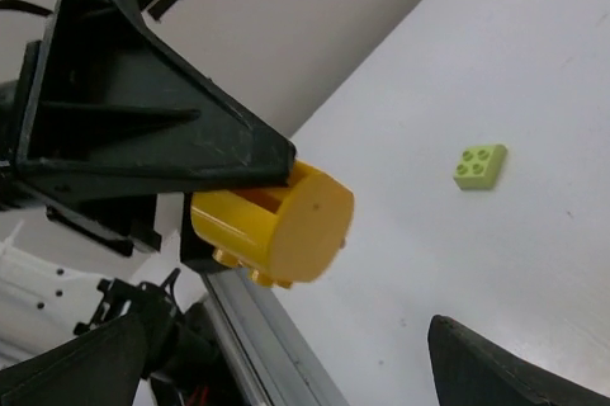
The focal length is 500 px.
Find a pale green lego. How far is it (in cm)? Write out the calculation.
Position in the image: (477, 171)
Endpoints: (457, 167), (501, 167)
Size in the image = 501 - 457 = 44 px
Real size ~ 4.0 cm
Depth = focal length * real size / size in the image = 500 * 4.0 / 44 = 45.5 cm
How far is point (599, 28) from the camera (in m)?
0.48
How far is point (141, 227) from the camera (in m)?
0.22
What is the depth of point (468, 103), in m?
0.54
